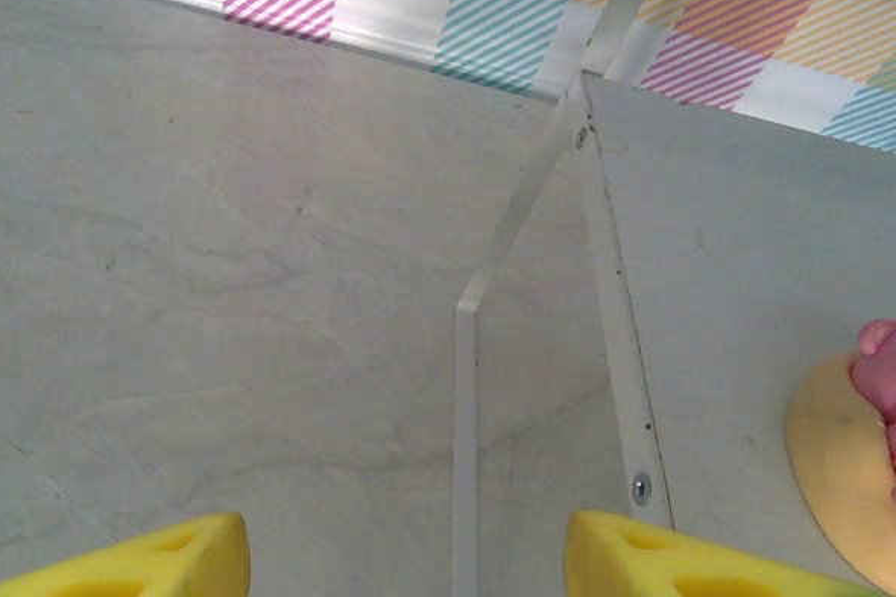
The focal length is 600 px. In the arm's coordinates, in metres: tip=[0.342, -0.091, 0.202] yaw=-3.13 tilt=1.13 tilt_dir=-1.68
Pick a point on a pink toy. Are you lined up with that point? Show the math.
Pink toy: at (873, 369)
Where the gripper would land, going straight down: below the image
Error right in the image: about 0.109 m
Error up in the image: about 0.044 m
Image right, in the arm's axes = (cos(yaw), sin(yaw)) = (cos(-3.13), sin(-3.13)) = (-1.000, -0.012)
Image up, in the arm's axes = (-sin(yaw), cos(yaw)) = (0.012, -1.000)
Move = error right * image right + error up * image up = 0.109 * (-1.000, -0.012) + 0.044 * (0.012, -1.000) = (-0.108, -0.045) m
New position = tip + move = (0.342, -0.091) + (-0.108, -0.045) = (0.234, -0.136) m
Distance to move = sqrt((-0.108)^2 + (-0.045)^2) = 0.117 m
Lined up (within 0.02 m)? 0.117 >= 0.02, so no
